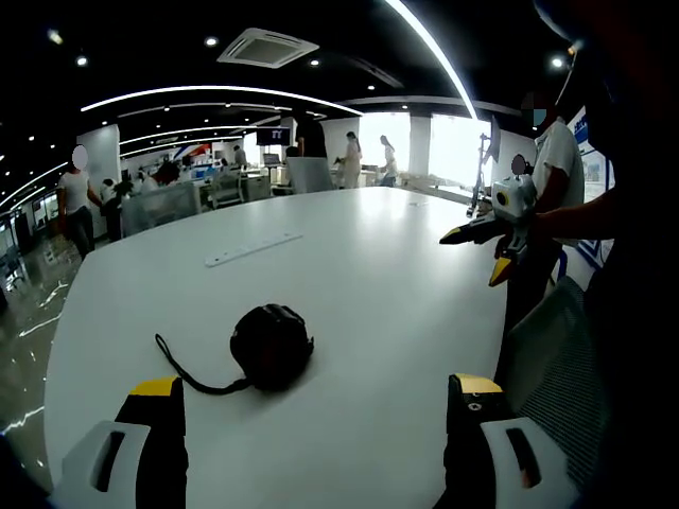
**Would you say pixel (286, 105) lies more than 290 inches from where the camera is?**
No

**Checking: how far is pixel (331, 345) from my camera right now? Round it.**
12 inches

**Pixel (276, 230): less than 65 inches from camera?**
Yes

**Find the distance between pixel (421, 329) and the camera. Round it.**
13 inches

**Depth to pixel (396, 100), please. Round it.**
167 inches

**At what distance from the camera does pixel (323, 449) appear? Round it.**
6 inches

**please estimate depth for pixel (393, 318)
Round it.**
13 inches

